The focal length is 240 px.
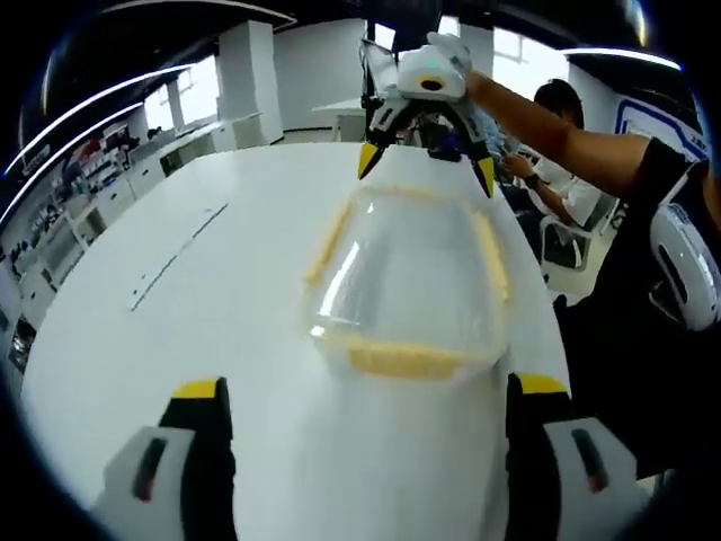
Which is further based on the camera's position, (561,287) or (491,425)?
(561,287)

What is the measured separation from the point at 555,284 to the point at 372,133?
167.7 cm

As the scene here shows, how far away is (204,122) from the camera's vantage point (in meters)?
3.470

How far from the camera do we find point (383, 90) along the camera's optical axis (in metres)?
0.654

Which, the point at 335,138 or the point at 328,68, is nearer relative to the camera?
the point at 335,138

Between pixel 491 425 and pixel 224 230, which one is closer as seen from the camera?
pixel 491 425

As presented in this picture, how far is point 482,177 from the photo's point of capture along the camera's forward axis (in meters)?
0.247

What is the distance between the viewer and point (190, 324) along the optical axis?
0.223 m

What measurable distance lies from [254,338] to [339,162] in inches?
19.36

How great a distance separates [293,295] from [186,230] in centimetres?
31.5

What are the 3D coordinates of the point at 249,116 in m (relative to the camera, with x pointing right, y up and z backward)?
(-1.806, 2.364, -2.778)

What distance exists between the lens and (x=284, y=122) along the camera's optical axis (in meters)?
4.114

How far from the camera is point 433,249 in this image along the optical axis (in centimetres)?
31.3

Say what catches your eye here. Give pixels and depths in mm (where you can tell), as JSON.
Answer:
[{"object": "clear lid", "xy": [411, 264]}, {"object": "white table", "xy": [203, 282], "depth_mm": 271}]

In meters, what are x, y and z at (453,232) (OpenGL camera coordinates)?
(0.132, 0.056, -0.342)

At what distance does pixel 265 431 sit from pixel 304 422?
0.121 feet

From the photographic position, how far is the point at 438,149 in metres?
0.606

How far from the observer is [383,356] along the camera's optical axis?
0.438ft
